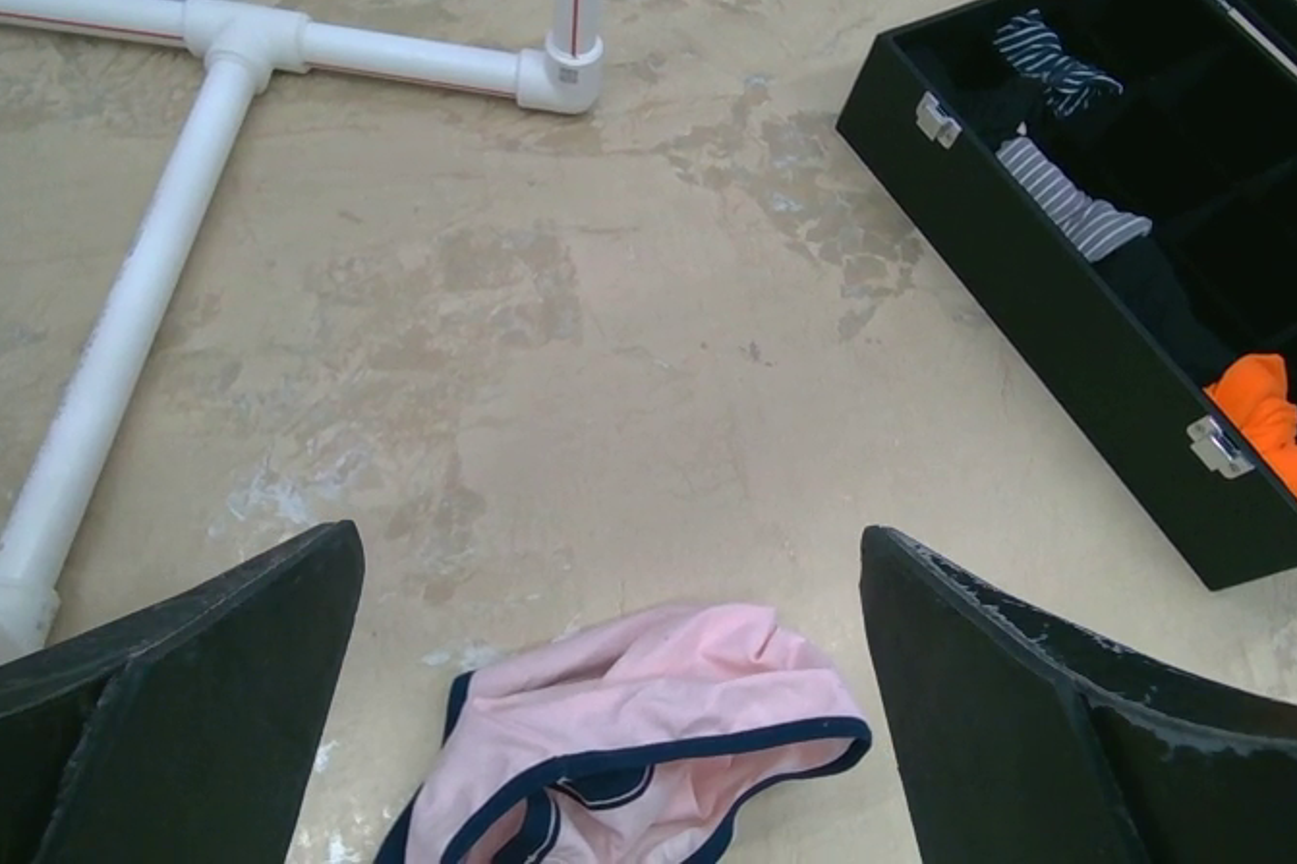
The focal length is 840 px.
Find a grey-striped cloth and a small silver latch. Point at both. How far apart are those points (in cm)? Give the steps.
Grey-striped cloth: pixel (1096, 225), depth ≈ 46.3 cm
Small silver latch: pixel (1214, 449), depth ≈ 39.8 cm
Gap in the image plane ≈ 12.4 cm
Depth gap = 46.3 - 39.8 = 6.5 cm
Straight-line distance = sqrt(gap in the image plane^2 + depth gap^2) = sqrt(12.4^2 + 6.5^2) = 14.0 cm
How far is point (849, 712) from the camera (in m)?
0.323
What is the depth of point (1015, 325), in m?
0.483
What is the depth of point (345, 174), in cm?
48.1
